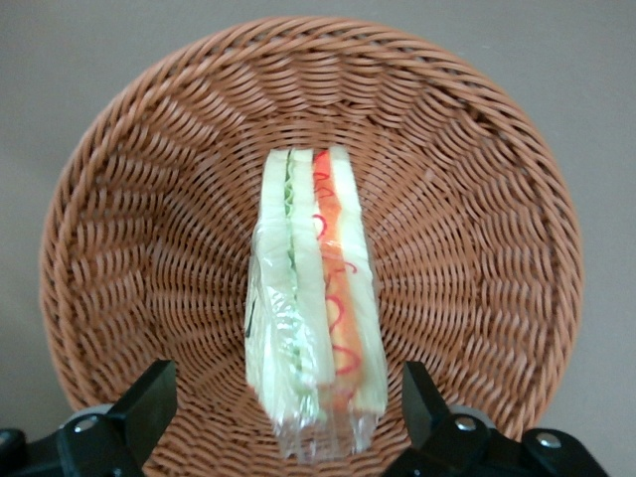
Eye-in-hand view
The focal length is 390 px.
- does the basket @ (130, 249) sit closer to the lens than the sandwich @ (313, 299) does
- no
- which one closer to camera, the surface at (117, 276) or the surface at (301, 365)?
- the surface at (301, 365)
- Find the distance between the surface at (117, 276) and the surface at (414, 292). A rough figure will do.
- 19 centimeters
